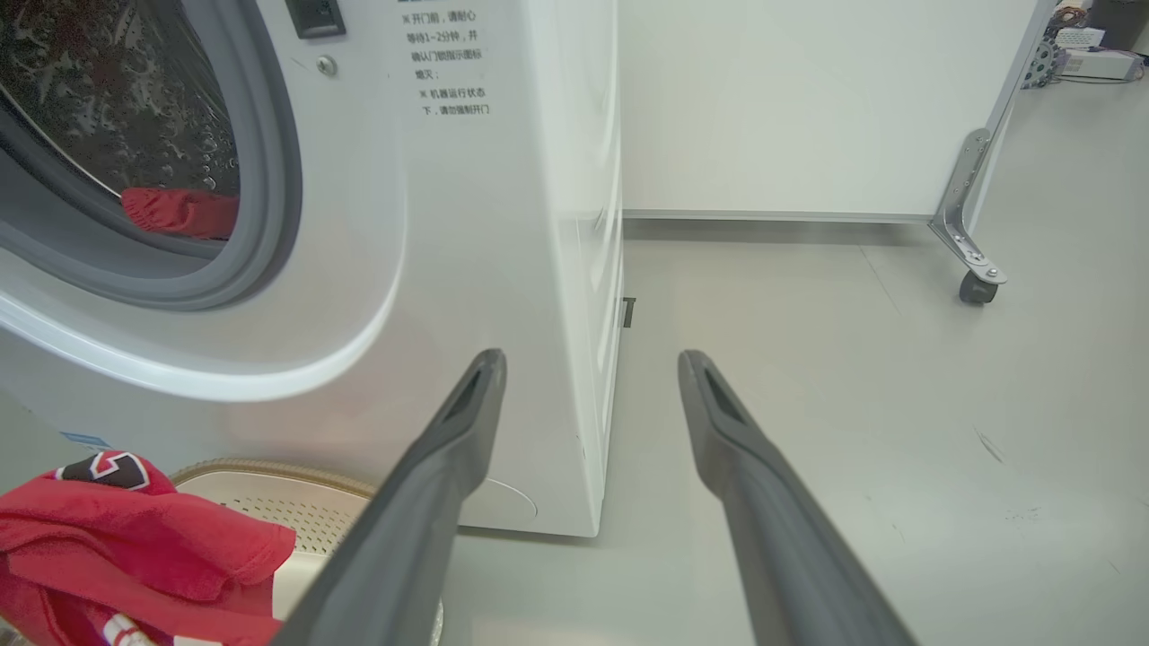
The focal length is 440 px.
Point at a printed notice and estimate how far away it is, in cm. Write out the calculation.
Position in the image: (444, 32)
Endpoints: (409, 59), (486, 56)
Size in the image = sqrt((486 - 409)**2 + (59 - 56)**2) = 77 px
Actual size ~ 3.1 cm
Depth = focal length * actual size / size in the image = 440 * 3.1 / 77 = 17.7 cm
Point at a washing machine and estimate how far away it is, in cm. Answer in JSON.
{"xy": [400, 122], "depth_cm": 18.9}
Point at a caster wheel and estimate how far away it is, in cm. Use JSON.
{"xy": [979, 290], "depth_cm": 66.3}
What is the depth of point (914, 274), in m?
0.760
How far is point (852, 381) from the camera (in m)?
0.588
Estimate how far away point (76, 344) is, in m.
0.340
